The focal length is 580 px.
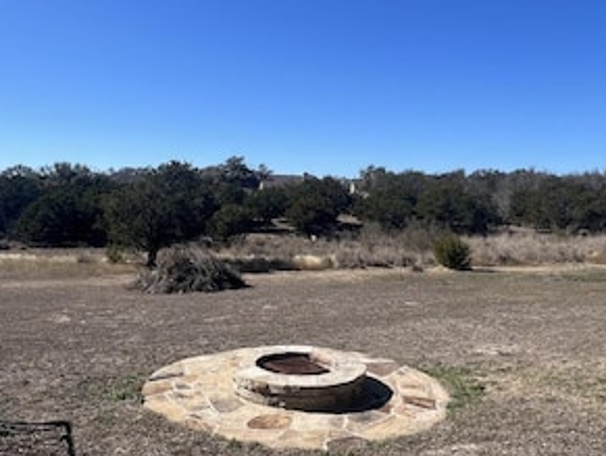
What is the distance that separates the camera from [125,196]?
16779 millimetres

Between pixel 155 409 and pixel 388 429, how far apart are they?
1914mm

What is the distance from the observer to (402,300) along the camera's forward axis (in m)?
11.3

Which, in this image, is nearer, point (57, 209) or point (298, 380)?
point (298, 380)

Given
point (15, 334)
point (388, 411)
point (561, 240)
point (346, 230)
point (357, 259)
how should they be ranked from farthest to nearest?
1. point (346, 230)
2. point (561, 240)
3. point (357, 259)
4. point (15, 334)
5. point (388, 411)

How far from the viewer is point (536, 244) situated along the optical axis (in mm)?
20195

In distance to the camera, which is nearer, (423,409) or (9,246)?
(423,409)

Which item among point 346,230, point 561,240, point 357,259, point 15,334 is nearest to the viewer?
point 15,334

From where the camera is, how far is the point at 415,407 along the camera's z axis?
5.21 metres

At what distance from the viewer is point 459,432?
4.70 meters

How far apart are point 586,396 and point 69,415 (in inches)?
179

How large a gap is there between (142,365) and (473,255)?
14.1 m

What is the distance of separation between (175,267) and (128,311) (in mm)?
2904

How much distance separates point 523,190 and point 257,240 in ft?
61.3

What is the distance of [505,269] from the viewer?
17.2 meters

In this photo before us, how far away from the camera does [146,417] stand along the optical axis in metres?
4.82

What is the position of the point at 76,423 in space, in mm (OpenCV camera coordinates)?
(-1792, 1511, 4687)

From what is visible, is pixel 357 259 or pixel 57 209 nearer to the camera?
pixel 357 259

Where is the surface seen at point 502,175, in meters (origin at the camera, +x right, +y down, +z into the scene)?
(14.96, -4.08, 43.90)

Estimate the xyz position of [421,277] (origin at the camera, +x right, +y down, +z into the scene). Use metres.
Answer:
(2.95, 1.19, 14.87)

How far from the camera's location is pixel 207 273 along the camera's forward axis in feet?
42.4

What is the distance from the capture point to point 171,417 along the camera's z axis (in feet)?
15.8

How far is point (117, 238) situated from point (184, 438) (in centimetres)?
1240
